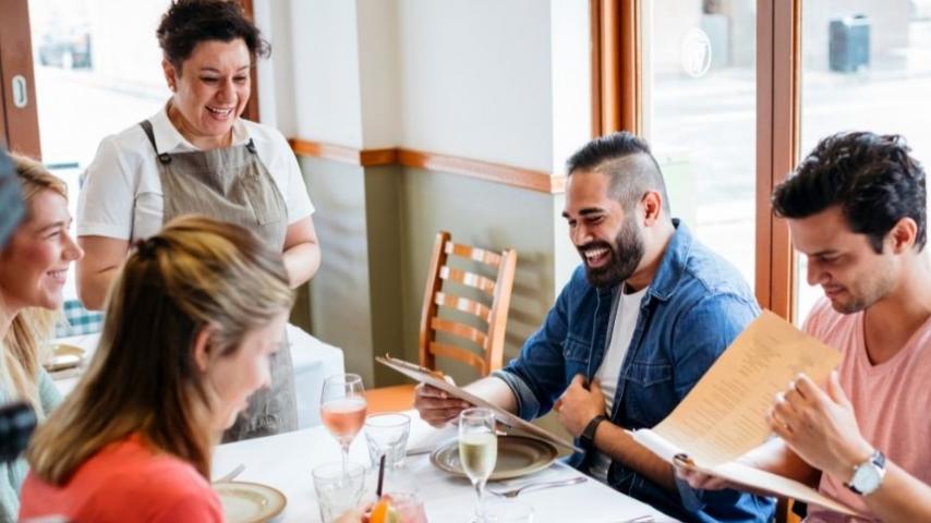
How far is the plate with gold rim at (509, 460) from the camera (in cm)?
207.0
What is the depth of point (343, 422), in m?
1.96
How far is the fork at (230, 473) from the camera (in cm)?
202.9
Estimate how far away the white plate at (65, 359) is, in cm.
300.2
